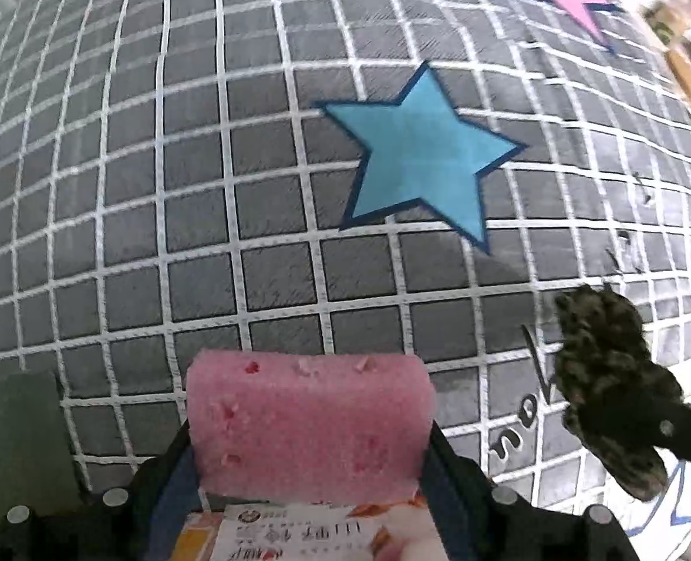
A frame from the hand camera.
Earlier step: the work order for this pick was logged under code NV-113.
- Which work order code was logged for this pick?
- NV-113
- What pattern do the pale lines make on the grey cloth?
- A grid of squares
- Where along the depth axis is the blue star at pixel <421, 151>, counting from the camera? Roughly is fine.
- 20 centimetres
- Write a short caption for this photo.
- Gripper over a pink sponge on checked cloth
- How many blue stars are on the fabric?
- One
